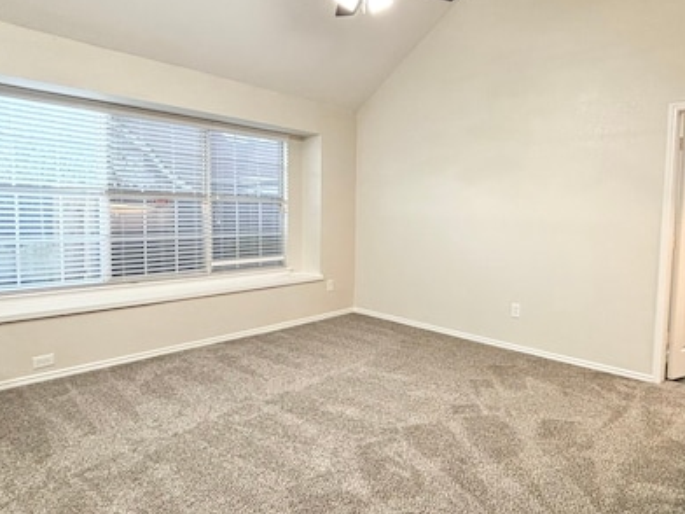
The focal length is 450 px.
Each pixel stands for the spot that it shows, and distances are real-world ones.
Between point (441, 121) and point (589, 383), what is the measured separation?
2707 millimetres

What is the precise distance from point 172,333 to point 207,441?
1.71 metres

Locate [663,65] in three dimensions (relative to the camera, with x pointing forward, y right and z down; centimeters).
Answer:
(294, 229, -136)

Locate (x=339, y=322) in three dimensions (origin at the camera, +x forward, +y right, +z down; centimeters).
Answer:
(495, 0, 71)

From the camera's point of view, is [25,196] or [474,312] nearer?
[25,196]

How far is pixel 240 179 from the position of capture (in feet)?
15.7

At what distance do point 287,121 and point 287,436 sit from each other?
3182mm

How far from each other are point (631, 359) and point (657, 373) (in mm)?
185

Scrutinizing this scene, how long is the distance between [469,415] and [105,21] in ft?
11.9

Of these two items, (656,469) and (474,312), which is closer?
(656,469)

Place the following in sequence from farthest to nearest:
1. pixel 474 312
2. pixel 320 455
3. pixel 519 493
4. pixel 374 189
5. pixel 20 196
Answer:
pixel 374 189
pixel 474 312
pixel 20 196
pixel 320 455
pixel 519 493

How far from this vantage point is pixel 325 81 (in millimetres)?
4564

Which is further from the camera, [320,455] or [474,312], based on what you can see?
[474,312]

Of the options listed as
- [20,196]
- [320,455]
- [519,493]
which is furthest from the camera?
[20,196]

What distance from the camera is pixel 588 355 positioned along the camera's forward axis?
3455mm

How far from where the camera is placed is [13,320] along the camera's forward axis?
3.25 metres

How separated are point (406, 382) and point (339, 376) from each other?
50 centimetres

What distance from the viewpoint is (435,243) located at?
4.52 metres

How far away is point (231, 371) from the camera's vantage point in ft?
11.6

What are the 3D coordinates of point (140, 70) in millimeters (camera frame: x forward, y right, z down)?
(3645, -1580, -1485)

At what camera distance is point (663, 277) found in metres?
3.04

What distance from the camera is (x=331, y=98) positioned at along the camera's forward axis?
487 cm

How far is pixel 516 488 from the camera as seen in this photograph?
199 cm
